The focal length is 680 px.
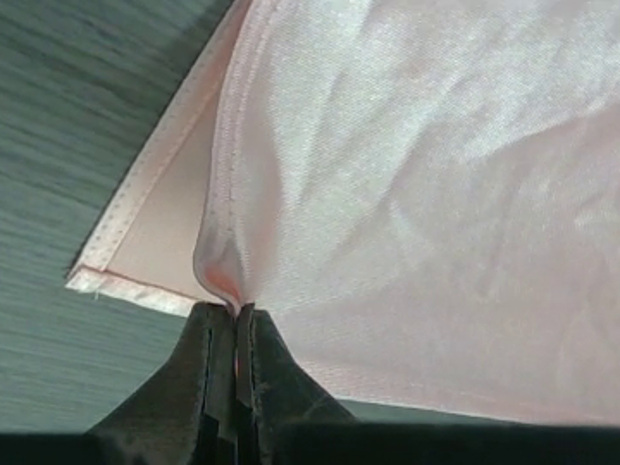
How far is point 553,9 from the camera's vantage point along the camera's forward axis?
6.73 inches

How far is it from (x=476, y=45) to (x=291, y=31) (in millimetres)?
49

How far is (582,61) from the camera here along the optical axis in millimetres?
187

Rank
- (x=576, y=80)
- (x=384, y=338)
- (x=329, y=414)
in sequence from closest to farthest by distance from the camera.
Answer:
(x=329, y=414), (x=576, y=80), (x=384, y=338)

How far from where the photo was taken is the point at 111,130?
0.150m

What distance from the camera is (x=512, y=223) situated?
22.4cm

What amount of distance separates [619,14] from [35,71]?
0.475ft

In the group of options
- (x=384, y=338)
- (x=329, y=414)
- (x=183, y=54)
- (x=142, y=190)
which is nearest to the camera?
(x=329, y=414)

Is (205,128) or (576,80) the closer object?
(205,128)

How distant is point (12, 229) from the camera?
0.522 ft

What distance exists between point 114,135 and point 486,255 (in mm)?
133

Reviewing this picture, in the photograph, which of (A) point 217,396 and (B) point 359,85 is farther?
(B) point 359,85

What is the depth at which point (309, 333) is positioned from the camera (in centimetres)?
22.2

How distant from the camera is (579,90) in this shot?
0.637 ft

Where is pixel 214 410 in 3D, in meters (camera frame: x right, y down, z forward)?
(-0.012, 0.023, 0.085)

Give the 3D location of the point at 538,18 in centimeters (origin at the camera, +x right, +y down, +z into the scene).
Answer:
(5.6, -5.3, 17.1)

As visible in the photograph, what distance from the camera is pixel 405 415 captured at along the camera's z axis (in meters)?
0.292

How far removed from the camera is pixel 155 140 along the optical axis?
156 mm

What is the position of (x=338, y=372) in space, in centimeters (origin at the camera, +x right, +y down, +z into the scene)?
(1.0, 5.0, 24.5)

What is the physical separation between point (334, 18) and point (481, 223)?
3.72 inches

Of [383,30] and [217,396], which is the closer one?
[217,396]

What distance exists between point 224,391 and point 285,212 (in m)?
0.093
